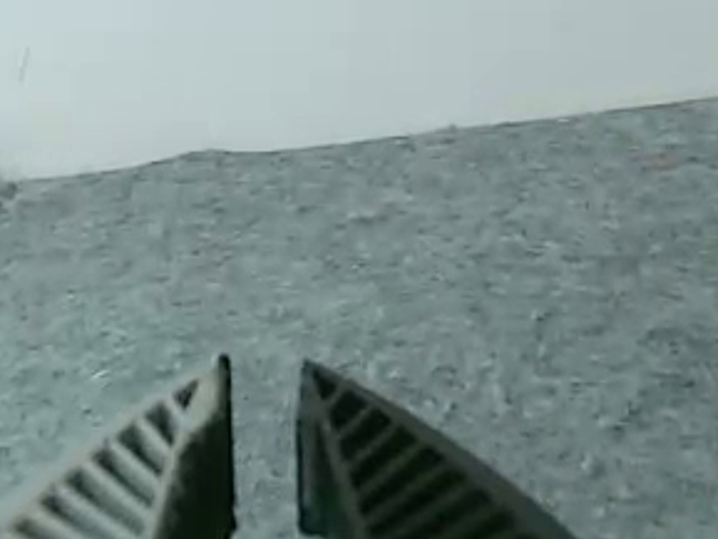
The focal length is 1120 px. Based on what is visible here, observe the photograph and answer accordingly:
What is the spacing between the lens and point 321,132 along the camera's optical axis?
0.492 meters

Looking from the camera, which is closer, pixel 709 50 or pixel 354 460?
pixel 354 460

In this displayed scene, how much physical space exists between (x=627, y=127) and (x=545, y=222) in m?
0.081

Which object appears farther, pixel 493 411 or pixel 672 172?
pixel 672 172

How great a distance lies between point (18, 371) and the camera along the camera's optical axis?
38.4cm

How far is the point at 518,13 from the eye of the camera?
0.461 meters

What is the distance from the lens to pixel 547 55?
47.1 centimetres

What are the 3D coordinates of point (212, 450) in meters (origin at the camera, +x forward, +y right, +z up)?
(0.116, -0.015, -0.018)

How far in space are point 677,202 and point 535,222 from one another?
0.052m

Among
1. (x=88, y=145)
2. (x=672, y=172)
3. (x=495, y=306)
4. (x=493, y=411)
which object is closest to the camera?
(x=493, y=411)

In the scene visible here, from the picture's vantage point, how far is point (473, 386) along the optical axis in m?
0.344

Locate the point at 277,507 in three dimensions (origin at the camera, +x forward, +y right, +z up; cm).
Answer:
(31.2, -2.3, -6.5)

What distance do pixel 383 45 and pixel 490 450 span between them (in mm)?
211

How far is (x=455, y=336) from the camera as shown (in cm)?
36.6

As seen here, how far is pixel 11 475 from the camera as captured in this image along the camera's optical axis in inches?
13.32

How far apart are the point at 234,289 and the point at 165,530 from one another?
0.311 meters

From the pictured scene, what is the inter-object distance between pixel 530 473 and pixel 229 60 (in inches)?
9.51

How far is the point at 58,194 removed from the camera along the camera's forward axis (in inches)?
19.20

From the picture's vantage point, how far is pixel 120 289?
16.38 inches

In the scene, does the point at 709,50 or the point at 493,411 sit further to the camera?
the point at 709,50

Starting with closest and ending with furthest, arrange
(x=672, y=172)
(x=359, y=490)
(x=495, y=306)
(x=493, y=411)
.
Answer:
(x=359, y=490), (x=493, y=411), (x=495, y=306), (x=672, y=172)

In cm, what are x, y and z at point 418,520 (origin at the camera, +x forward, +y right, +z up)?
(10.2, 0.5, -2.2)
